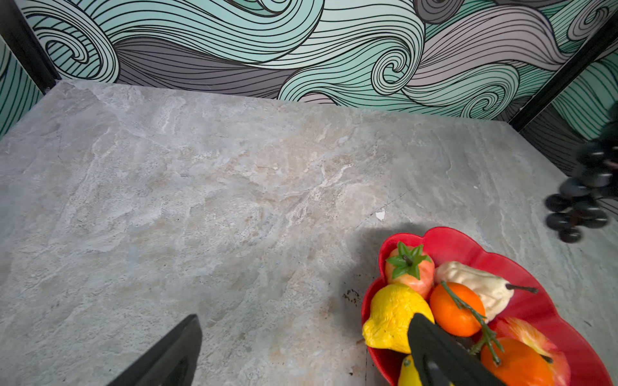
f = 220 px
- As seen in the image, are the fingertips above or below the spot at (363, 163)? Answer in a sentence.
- In the image, the fingertips are below the spot at (363, 163).
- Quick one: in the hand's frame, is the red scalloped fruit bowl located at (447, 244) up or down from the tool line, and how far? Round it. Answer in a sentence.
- It's 10cm down in the gripper's frame.
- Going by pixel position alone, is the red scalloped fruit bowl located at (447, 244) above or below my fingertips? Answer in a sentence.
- The red scalloped fruit bowl located at (447, 244) appears above the fingertips in the photo.
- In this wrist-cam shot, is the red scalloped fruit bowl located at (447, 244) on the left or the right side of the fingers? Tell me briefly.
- Looks like right.
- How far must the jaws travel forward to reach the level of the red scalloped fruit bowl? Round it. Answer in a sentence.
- That'd be 17cm.
